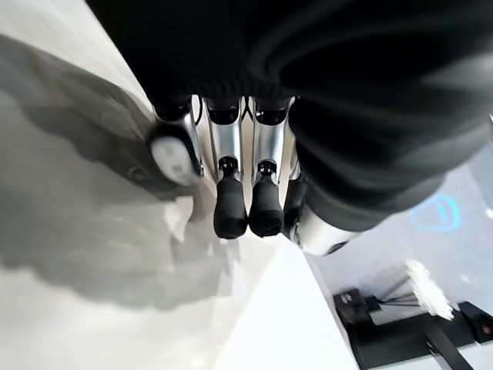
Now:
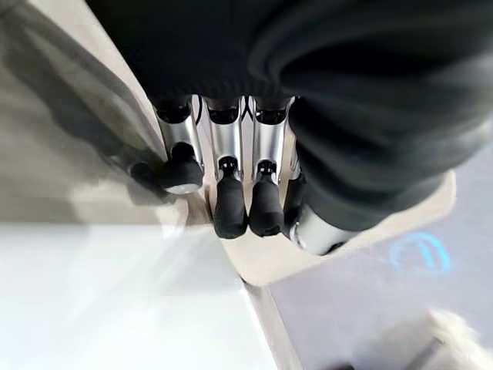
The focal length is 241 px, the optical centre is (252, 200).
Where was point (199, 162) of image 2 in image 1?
on the gripper
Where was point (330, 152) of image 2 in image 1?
on the gripper
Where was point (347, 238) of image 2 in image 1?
on the gripper
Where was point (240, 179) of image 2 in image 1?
on the gripper
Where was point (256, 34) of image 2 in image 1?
on the gripper
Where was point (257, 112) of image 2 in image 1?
on the gripper
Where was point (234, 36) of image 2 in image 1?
on the gripper
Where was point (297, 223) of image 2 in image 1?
on the gripper
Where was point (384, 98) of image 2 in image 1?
on the gripper
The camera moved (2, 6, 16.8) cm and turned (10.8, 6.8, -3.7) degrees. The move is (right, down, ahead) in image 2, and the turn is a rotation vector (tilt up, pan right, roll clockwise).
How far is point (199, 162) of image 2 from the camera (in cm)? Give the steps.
Same point in image 1: it moves with the camera, so can't triangulate
Depth ≈ 11.9 cm
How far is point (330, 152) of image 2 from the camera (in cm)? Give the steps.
Same point in image 1: it moves with the camera, so can't triangulate
Depth ≈ 6.2 cm
